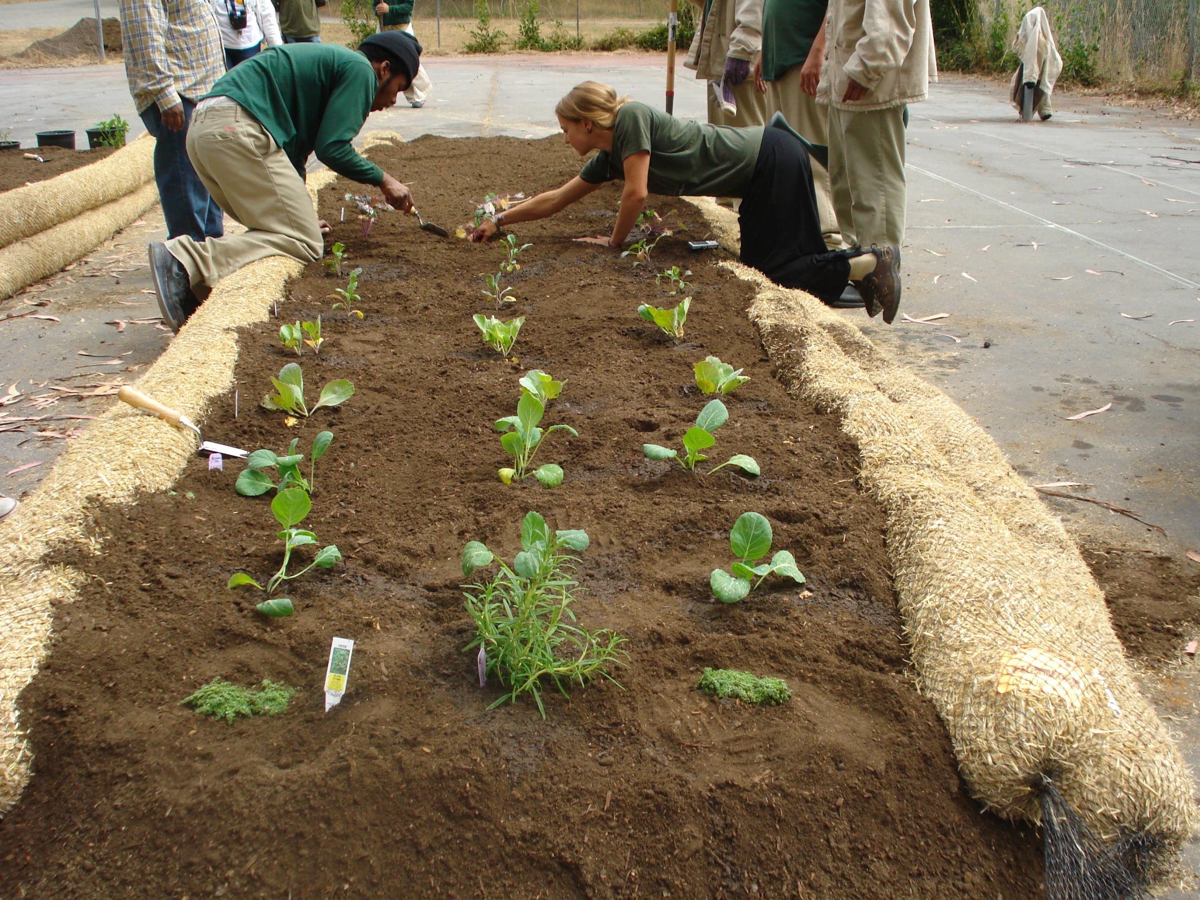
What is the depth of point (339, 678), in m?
1.616
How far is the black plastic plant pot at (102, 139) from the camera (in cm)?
746.9
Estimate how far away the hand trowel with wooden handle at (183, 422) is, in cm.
256.4
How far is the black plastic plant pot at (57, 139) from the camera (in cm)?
750.0
